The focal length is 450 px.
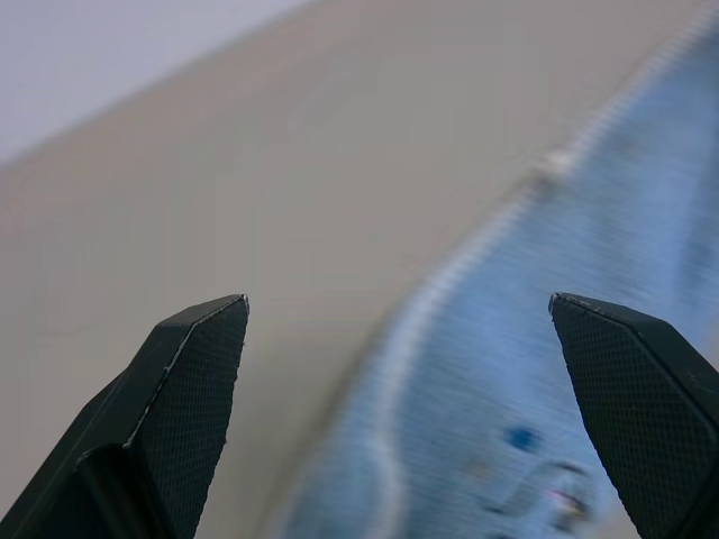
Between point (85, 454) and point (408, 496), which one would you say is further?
point (408, 496)

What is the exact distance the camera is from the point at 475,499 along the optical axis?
0.143m

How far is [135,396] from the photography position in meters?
0.062

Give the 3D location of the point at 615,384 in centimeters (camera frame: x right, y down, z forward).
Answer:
(4.6, 2.0, 7.8)

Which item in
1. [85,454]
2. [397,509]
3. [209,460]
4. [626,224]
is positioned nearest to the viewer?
[85,454]

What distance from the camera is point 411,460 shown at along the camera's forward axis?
15.4 cm

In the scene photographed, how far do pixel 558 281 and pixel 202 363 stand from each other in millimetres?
156

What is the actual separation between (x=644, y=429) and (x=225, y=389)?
0.075m

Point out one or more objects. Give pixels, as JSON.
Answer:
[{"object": "towel", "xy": [528, 372]}]

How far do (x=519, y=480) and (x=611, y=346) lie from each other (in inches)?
3.28

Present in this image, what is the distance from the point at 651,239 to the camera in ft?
0.634

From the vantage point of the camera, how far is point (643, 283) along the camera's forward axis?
0.180 metres

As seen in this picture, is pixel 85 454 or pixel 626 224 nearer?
pixel 85 454

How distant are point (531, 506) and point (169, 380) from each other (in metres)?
0.124

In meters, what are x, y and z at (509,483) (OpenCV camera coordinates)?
(0.049, 0.069, 0.143)

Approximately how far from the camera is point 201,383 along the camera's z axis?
0.250 feet

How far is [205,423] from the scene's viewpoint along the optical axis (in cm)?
7.7

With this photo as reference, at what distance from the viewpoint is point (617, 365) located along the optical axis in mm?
77
